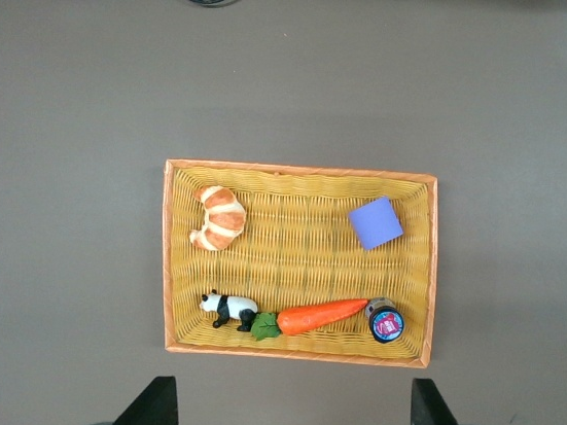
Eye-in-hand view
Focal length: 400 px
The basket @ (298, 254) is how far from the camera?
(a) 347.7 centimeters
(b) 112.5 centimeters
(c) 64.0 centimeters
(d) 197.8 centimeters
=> (c)
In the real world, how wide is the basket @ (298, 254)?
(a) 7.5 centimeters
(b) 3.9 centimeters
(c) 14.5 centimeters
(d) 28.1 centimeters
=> (d)
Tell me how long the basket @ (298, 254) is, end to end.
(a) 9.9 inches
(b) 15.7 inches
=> (b)
